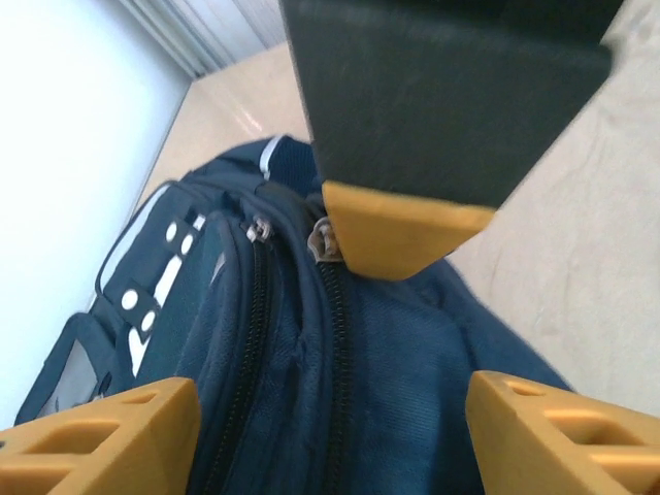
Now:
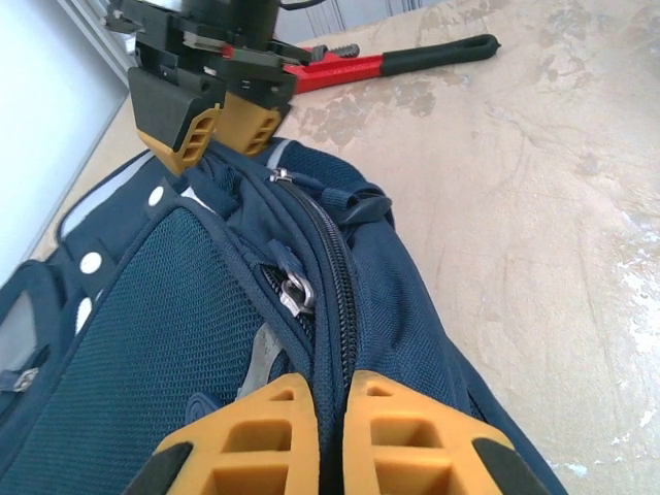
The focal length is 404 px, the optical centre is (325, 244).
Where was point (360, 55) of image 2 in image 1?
hidden
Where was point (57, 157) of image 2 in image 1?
[134, 152]
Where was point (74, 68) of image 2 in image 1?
[143, 64]
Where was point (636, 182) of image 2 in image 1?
out of view
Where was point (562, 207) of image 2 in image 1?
[643, 204]
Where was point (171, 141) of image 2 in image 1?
moved
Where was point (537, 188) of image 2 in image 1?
[614, 180]
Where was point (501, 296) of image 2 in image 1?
[562, 307]
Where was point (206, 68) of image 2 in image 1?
moved
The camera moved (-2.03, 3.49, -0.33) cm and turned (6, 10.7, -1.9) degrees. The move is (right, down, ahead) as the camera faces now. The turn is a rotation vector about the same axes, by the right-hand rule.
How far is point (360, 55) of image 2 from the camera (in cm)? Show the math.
In image 1: hidden, so can't triangulate
Depth by eye ≈ 49.7 cm
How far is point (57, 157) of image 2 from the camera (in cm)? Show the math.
In image 1: (134, 152)
Lens distortion: small
Without the rotation = (134, 152) rotated by (-6, -10.7, 1.9) degrees = (40, 180)
Parallax in y = 180 − 157 = 23 px
Pixels from centre = 180 − 244 = -64 px
Depth = (focal length × move down − pixels from centre × move ahead) / parallax = (404 × 3.49 − (-64) × (-0.33)) / 23 = (1409.96 − 21.12) / 23 = 1388.84 / 23 = 60.4 cm
